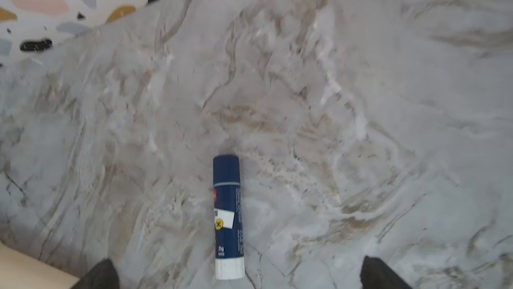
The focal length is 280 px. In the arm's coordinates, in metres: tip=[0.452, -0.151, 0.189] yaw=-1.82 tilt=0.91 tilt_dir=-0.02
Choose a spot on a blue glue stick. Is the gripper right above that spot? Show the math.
Blue glue stick: pixel (227, 216)
Spot straight below the gripper: (291, 263)
Offset right in the picture ≈ -0.049 m
Offset up in the picture ≈ 0.035 m
Picture right, in the arm's axes = (cos(yaw), sin(yaw)) = (cos(-1.82), sin(-1.82)) = (-0.247, -0.969)
Picture up, in the arm's axes = (-sin(yaw), cos(yaw)) = (0.969, -0.247)
Move = offset right × picture right + offset up × picture up = -0.049 × (-0.247, -0.969) + 0.035 × (0.969, -0.247) = (0.046, 0.039) m
New position = tip + move = (0.452, -0.151) + (0.046, 0.039) = (0.498, -0.112) m
Distance to move = √(0.046² + 0.039²) = 0.060 m
Lined up (within 0.02 m)? 0.060 ≥ 0.02, so no
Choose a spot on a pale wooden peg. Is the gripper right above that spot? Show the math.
Pale wooden peg: pixel (17, 266)
Spot straight below the gripper: (291, 263)
Offset right in the picture ≈ -0.270 m
Offset up in the picture ≈ -0.003 m
Picture right, in the arm's axes = (cos(yaw), sin(yaw)) = (cos(-1.82), sin(-1.82)) = (-0.247, -0.969)
Picture up, in the arm's axes = (-sin(yaw), cos(yaw)) = (0.969, -0.247)
Move = offset right × picture right + offset up × picture up = -0.270 × (-0.247, -0.969) + (-0.003) × (0.969, -0.247) = (0.064, 0.262) m
New position = tip + move = (0.452, -0.151) + (0.064, 0.262) = (0.516, 0.111) m
Distance to move = √(0.064² + 0.262²) = 0.270 m
Lined up (within 0.02 m)? 0.270 ≥ 0.02, so no
